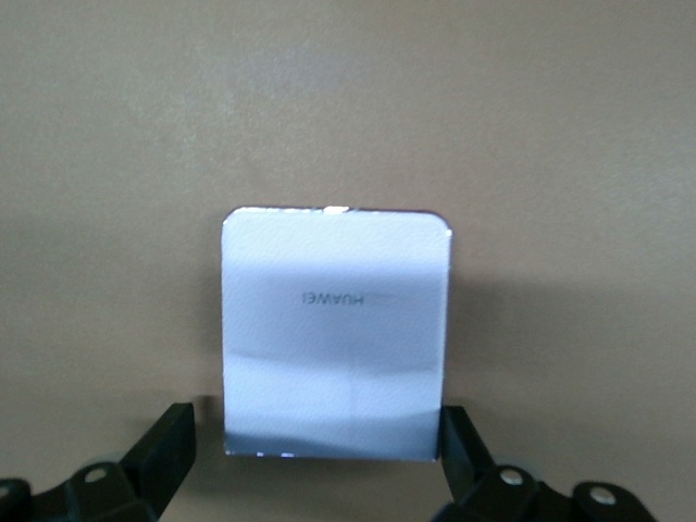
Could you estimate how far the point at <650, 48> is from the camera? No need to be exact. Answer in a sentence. The z-distance from the camera to the point at <650, 48> is 148 millimetres.
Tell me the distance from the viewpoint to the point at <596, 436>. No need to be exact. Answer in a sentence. The estimated depth of the point at <596, 436> from the camera is 162 millimetres.
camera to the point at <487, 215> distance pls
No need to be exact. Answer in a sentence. Looking through the camera, the point at <487, 215> is about 153 millimetres away.
